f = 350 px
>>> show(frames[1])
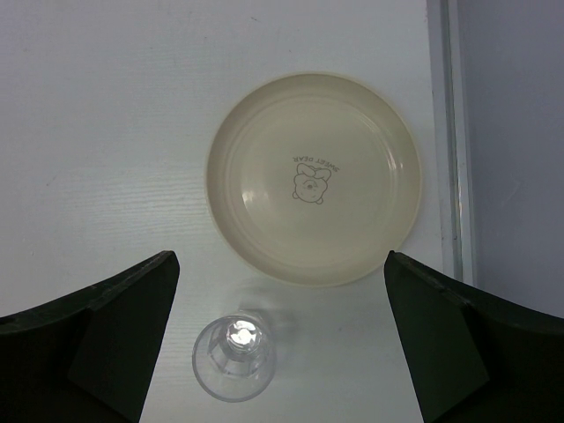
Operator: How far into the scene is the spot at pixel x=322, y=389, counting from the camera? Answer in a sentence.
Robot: The camera is 12.6 inches from the spot at pixel x=322, y=389.
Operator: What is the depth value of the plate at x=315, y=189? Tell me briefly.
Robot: Maybe 13.2 inches.
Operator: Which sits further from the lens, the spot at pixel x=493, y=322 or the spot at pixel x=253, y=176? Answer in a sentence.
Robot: That would be the spot at pixel x=253, y=176.
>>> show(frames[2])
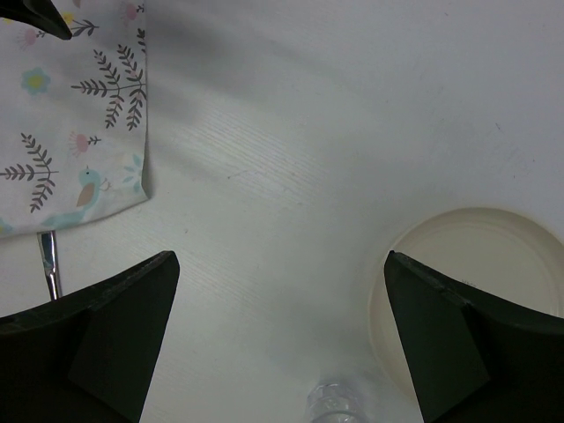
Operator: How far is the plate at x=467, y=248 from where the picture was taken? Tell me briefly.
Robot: 12.9 inches.
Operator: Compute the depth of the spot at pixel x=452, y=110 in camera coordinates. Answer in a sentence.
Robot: The camera is 13.0 inches from the spot at pixel x=452, y=110.
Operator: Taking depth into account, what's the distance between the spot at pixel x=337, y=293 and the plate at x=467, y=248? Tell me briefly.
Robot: 5.1 inches or so.
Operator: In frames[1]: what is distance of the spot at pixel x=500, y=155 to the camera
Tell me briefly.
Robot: Roughly 13.1 inches.
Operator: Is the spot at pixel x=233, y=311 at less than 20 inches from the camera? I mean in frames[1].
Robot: Yes.
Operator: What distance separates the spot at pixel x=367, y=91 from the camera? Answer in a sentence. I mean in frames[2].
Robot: It's roughly 13.2 inches from the lens.
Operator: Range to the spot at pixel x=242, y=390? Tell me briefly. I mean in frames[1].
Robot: Somewhere near 12.2 inches.
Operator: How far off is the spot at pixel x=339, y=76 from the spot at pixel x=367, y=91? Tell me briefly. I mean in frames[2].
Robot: Looks like 1.2 inches.
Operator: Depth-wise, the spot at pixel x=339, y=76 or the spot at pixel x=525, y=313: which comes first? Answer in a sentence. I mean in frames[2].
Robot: The spot at pixel x=525, y=313 is in front.
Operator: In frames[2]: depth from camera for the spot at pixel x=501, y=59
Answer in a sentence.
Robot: I'd say 13.0 inches.
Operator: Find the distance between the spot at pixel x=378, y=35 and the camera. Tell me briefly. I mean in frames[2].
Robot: 13.2 inches, roughly.
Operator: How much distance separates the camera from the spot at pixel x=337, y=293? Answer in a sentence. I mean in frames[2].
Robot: It's roughly 13.2 inches from the lens.
